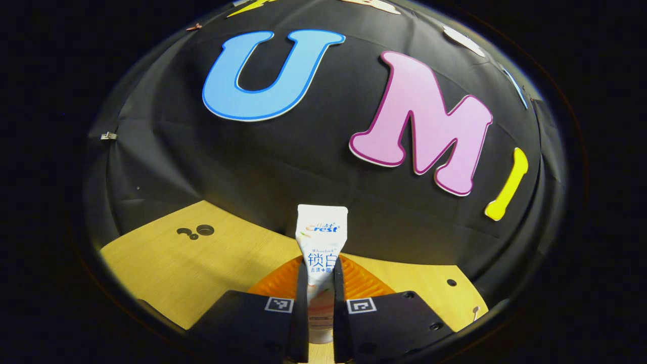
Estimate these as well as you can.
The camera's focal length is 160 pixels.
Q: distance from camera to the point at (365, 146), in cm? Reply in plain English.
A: The point at (365, 146) appears at a camera distance of 30.0 cm.
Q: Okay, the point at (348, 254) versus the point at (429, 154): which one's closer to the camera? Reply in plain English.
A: For the point at (348, 254) versus the point at (429, 154), closer to the camera is the point at (429, 154).
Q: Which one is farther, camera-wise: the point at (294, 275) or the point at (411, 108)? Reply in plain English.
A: Measured from the camera, the farther of the point at (294, 275) and the point at (411, 108) is the point at (411, 108).
